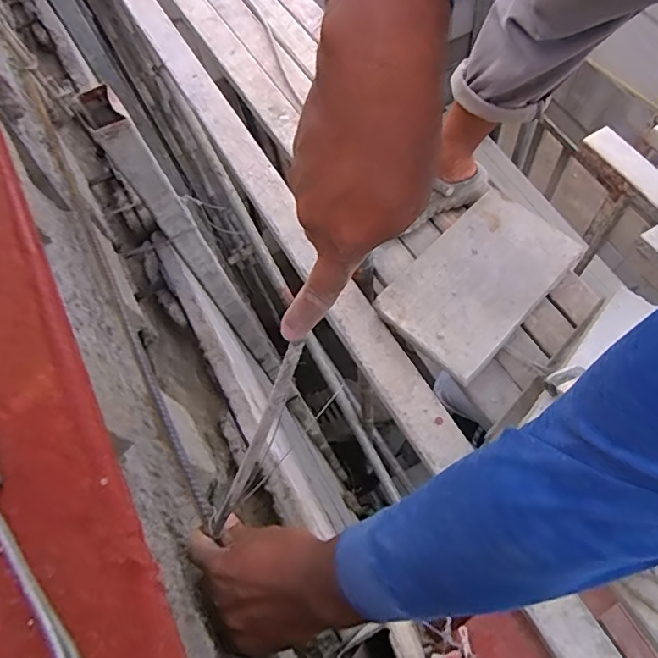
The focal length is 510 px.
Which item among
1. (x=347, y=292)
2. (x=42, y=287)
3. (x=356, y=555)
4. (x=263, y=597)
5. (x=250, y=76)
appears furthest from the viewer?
(x=250, y=76)

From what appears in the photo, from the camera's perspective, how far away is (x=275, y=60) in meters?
1.233

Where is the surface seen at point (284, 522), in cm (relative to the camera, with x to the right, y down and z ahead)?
(-5.0, 23.8, 67.9)

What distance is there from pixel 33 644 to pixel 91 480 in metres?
0.047

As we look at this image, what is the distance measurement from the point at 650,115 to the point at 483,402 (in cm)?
220.5

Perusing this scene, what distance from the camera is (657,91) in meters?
1.986

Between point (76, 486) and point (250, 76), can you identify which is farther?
point (250, 76)

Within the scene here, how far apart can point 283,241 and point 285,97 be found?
40.2 centimetres

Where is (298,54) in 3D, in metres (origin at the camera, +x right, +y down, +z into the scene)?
(-0.072, -0.688, 1.234)

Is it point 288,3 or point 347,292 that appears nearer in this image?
point 347,292

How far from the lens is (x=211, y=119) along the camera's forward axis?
3.861 ft

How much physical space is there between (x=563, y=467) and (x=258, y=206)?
0.921m

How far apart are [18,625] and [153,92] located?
2.217 meters

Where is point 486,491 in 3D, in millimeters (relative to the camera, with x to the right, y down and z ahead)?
(86, 86, 273)

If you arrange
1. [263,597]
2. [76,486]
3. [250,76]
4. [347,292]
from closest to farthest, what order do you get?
1. [76,486]
2. [263,597]
3. [347,292]
4. [250,76]

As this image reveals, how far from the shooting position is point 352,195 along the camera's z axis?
0.262 meters

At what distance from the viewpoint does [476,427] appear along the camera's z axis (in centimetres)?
214.1

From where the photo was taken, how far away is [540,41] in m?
0.635

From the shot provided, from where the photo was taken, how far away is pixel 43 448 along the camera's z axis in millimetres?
199

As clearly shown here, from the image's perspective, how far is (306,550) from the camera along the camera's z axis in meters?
0.438

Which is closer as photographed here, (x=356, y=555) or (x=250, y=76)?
(x=356, y=555)

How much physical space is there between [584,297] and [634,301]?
0.126m

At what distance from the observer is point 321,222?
0.277m
